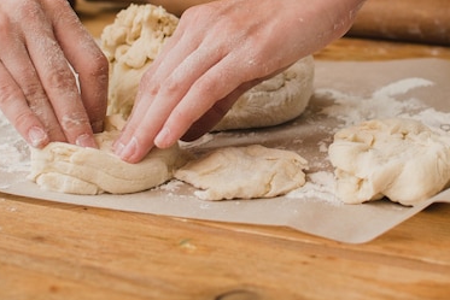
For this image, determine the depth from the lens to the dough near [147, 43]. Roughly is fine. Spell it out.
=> Eight hundred sixty-four millimetres.
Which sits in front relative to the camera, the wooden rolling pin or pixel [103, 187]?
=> Pixel [103, 187].
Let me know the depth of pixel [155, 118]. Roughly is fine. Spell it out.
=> Seven hundred fifty-two millimetres.
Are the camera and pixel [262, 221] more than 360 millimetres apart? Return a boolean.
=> True
